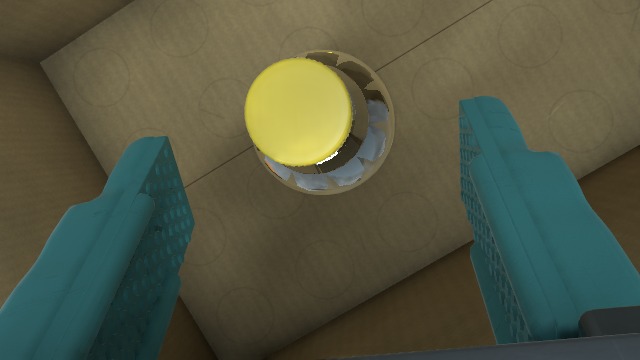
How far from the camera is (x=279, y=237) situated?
405 millimetres

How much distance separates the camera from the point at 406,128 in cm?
39.3

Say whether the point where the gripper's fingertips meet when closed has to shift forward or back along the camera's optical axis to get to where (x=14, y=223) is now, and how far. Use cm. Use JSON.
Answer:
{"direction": "forward", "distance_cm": 13.8}

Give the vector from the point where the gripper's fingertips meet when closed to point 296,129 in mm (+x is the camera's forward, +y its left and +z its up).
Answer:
(17, 6, 11)

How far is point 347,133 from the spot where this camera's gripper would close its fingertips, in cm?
2.2

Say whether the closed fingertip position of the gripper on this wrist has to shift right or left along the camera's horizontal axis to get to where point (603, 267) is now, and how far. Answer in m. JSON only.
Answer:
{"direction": "right", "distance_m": 0.042}

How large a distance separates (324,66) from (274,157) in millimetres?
30

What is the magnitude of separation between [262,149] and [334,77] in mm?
29

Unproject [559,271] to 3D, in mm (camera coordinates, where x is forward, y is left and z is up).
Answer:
(87, -35, -13)

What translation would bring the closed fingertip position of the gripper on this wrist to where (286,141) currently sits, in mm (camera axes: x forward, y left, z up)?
(18, 9, 7)

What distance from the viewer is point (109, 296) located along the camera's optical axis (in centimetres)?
10.2

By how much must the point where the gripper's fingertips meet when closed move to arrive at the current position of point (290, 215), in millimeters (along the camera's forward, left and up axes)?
(250, 20, -28)

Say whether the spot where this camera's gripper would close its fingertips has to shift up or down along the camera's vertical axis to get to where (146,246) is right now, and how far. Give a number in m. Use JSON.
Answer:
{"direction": "down", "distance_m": 0.018}

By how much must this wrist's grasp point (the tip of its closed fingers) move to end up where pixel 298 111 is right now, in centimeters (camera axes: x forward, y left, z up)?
(1.7, 0.6, 1.6)

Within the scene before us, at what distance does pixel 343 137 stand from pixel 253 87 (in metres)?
0.030

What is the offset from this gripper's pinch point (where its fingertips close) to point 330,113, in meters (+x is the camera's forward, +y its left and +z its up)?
(0.016, -0.003, 0.015)

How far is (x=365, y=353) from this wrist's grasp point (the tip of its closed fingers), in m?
0.178

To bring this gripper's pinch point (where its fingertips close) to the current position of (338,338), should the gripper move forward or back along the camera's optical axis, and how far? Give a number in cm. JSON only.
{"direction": "forward", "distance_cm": 20.2}

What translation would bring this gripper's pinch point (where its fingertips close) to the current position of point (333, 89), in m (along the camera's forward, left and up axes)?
(0.016, -0.004, 0.022)

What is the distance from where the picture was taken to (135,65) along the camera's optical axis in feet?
1.333
